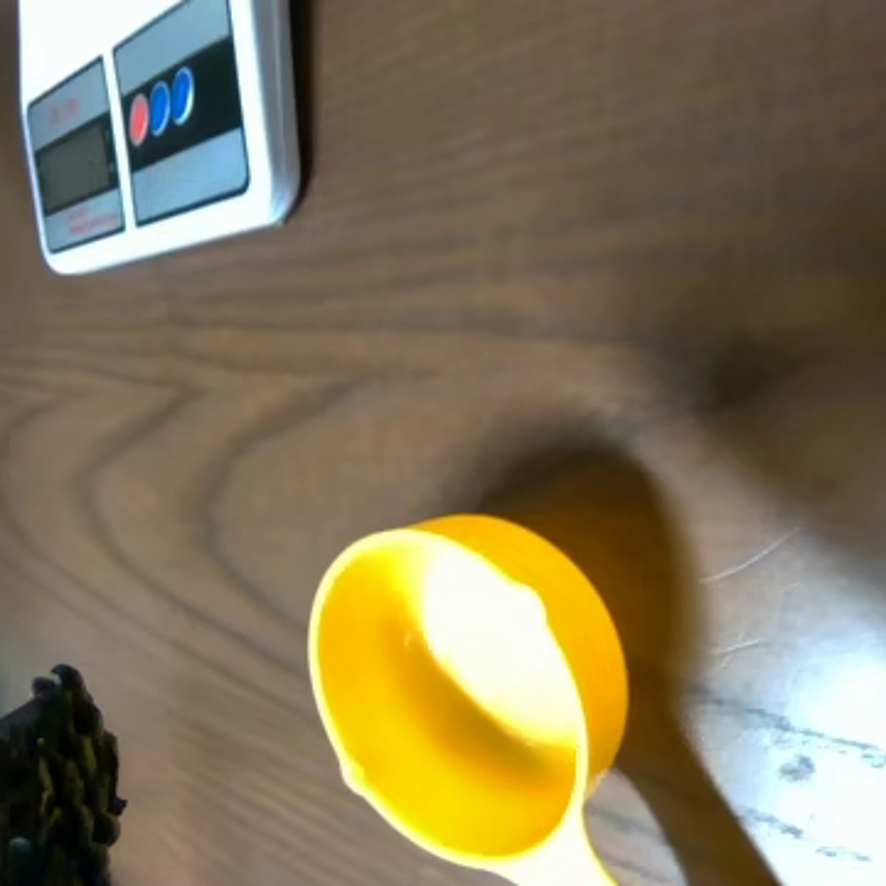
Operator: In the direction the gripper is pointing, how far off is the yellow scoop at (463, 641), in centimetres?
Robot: Roughly 6.6 cm.
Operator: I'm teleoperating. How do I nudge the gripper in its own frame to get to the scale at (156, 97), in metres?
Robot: 0.095 m left / 0.065 m up / 0.184 m forward.
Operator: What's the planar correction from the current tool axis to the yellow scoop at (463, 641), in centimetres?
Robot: 0.2 cm left / 3.9 cm down.
